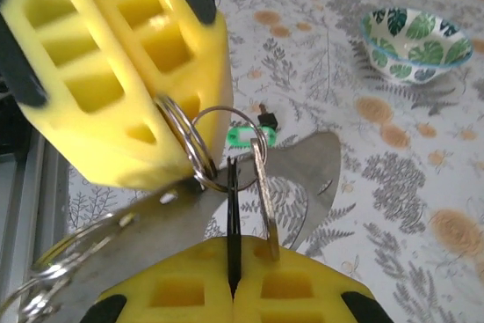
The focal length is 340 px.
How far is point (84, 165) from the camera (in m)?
0.08
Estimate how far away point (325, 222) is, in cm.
28.5
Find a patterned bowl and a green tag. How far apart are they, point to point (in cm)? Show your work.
Patterned bowl: at (414, 45), depth ≈ 43.8 cm
Green tag: at (240, 136), depth ≈ 34.0 cm
Difference in the image plane ≈ 25.4 cm
Depth difference = 43.8 - 34.0 = 9.8 cm
Total distance = √(difference in the image plane² + depth difference²) = √(25.4² + 9.8²) = 27.2 cm
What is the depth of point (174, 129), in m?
0.08
